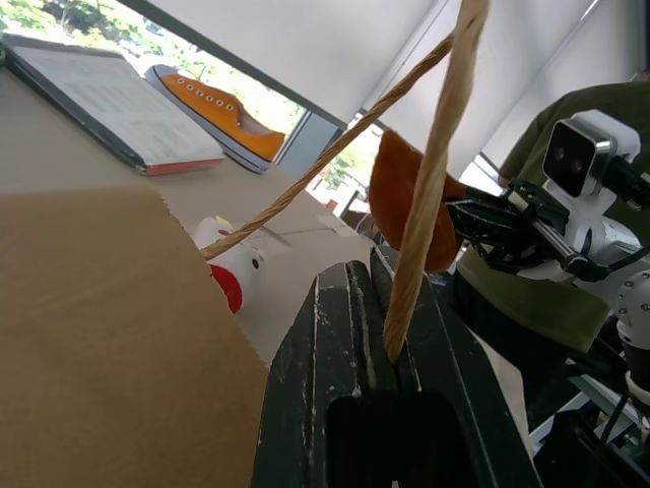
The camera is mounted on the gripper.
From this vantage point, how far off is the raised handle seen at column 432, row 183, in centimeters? 5.7 centimeters
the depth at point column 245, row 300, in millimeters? 337 millimeters
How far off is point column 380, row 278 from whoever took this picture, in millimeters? 78 millimeters
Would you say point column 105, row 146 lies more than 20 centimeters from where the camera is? yes
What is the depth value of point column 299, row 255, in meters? 0.520 meters
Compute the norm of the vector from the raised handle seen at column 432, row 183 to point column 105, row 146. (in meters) 0.478 meters
